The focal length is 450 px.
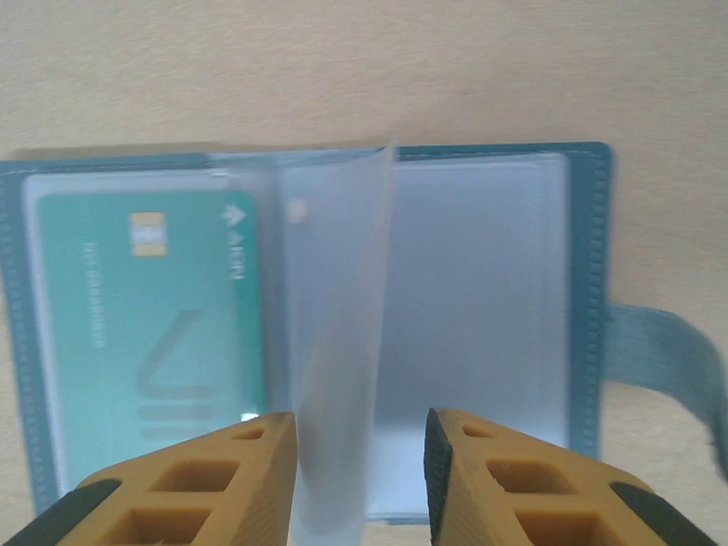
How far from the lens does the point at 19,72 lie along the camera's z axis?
0.117 m

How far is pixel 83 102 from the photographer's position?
0.386 ft

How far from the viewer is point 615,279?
11.9 cm

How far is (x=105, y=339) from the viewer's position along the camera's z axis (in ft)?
0.386

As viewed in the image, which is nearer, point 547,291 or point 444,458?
point 444,458

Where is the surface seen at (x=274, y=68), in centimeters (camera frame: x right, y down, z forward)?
(-2.2, -5.2, 11.5)

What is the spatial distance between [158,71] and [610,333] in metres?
0.138

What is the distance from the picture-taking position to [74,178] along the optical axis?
0.113m

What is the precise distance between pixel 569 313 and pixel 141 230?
112mm

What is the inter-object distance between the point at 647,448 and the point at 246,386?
11.3cm

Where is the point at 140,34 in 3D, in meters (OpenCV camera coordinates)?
(-0.057, -0.061, 0.115)

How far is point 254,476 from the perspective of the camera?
0.217 feet

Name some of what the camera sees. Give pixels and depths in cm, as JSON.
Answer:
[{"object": "card holder", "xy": [478, 286], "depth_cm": 12.0}]

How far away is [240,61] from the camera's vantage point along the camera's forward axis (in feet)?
0.378

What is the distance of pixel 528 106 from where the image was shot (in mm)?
115

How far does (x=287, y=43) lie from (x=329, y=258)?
2.21 inches
